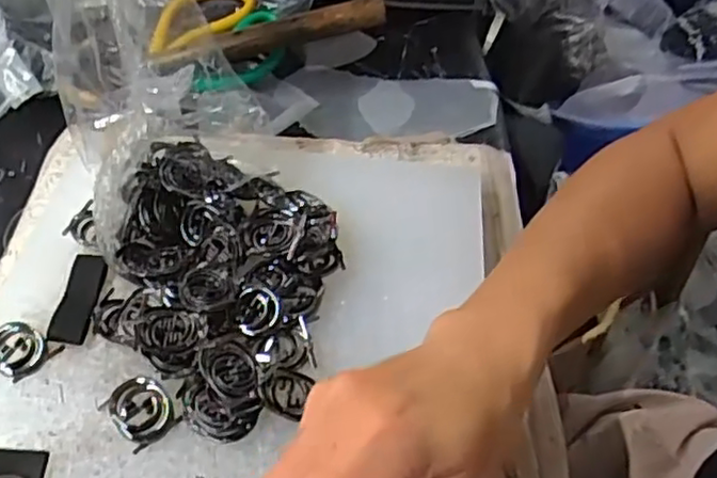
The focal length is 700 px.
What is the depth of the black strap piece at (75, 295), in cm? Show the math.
Endpoints: (94, 255), (63, 345)
True span ≈ 5.0 cm
Apparent span = √((94 − 63)² + (345 − 255)²) = 95 px
Depth = focal length × true span / apparent span = 700 × 5.0 / 95 = 36.8 cm
